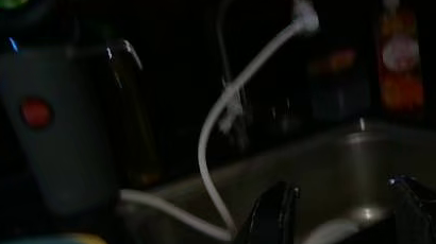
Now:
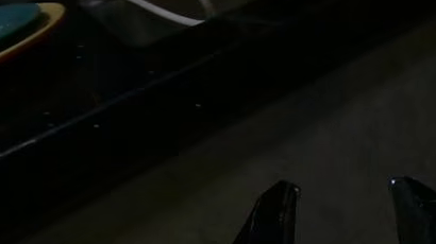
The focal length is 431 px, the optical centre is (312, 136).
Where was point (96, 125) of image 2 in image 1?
out of view
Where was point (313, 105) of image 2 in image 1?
out of view
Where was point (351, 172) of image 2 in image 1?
out of view
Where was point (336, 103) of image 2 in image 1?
out of view
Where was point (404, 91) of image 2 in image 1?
out of view
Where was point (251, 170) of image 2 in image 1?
out of view
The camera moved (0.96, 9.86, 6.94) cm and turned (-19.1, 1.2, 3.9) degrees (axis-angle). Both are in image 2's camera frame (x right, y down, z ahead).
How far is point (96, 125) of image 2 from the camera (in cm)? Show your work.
Same point in image 1: out of view, so can't triangulate
Depth by eye ≈ 24.3 cm
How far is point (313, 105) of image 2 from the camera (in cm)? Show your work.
Same point in image 1: out of view, so can't triangulate
Depth by eye ≈ 35.9 cm
